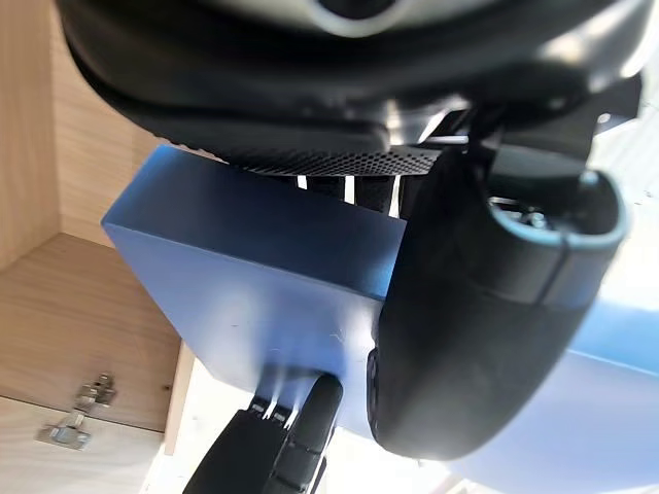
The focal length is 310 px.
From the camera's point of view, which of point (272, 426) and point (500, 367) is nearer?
point (500, 367)

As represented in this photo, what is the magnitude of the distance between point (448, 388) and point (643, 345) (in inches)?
2.71

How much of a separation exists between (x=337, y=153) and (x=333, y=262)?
1.07 inches

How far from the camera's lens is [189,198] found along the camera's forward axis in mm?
85

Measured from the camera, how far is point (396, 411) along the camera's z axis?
67 mm

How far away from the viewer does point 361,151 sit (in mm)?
63

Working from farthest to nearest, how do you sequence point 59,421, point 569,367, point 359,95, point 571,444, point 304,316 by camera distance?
point 59,421
point 571,444
point 304,316
point 569,367
point 359,95

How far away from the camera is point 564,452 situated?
0.128 meters

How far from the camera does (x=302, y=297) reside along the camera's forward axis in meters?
0.087

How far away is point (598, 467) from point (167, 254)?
19.9 cm

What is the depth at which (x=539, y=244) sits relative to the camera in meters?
0.041

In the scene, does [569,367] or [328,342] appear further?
[328,342]

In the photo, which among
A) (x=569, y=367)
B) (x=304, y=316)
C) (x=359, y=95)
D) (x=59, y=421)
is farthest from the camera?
(x=59, y=421)

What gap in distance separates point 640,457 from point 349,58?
0.182 metres

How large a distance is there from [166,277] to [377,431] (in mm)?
80

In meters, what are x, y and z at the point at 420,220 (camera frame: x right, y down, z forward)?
(0.014, -0.007, 0.055)

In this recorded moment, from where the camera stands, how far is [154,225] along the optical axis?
3.35 inches

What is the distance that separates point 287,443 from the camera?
0.125m

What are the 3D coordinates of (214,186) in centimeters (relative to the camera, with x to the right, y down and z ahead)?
(-3.6, -2.1, 8.6)

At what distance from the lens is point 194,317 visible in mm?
120

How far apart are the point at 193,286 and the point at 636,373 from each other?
13.2 centimetres

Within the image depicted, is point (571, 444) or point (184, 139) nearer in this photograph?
point (184, 139)

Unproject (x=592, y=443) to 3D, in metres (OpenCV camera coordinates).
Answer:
(0.094, 0.069, 0.115)
